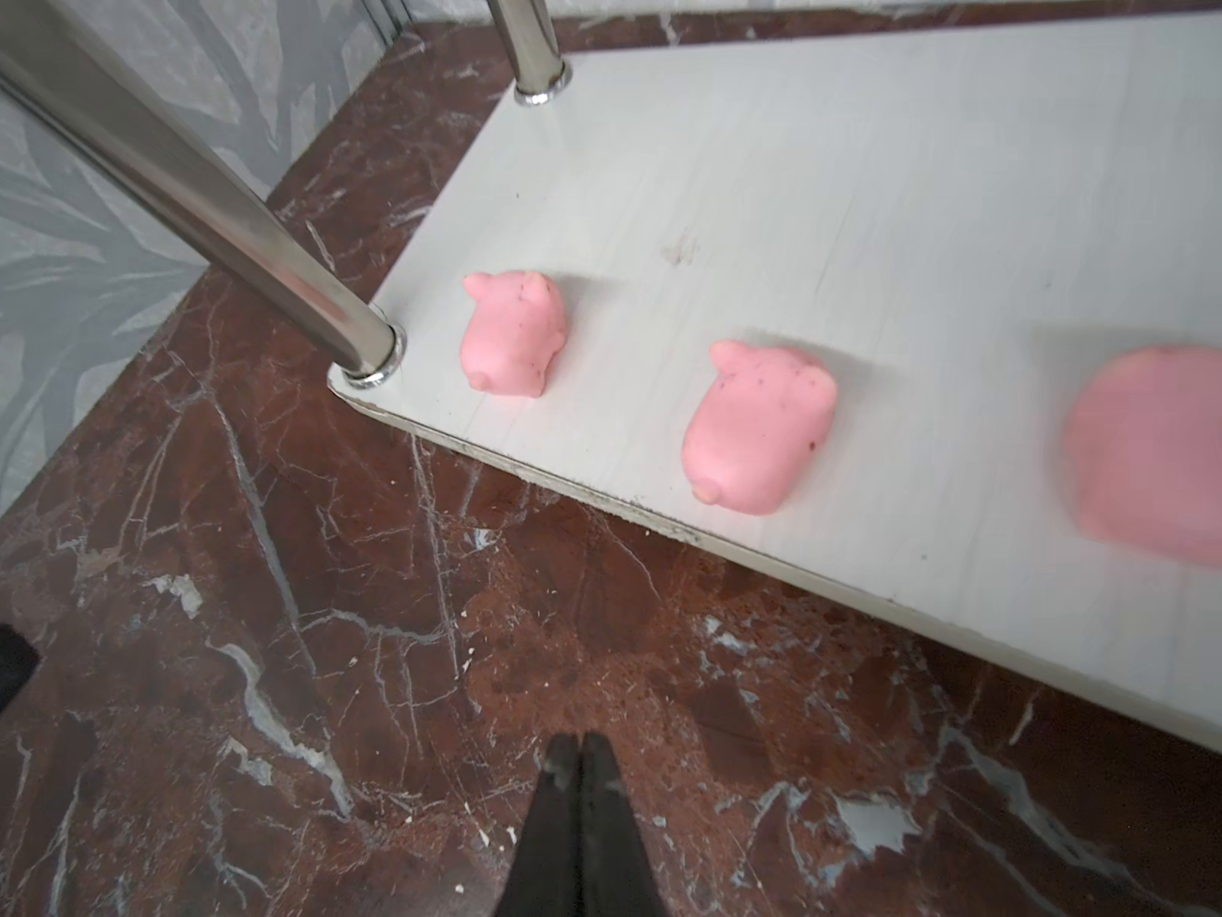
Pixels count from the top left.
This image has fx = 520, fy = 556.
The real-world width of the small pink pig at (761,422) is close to 0.03 m.
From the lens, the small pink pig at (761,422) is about 0.13 m away.
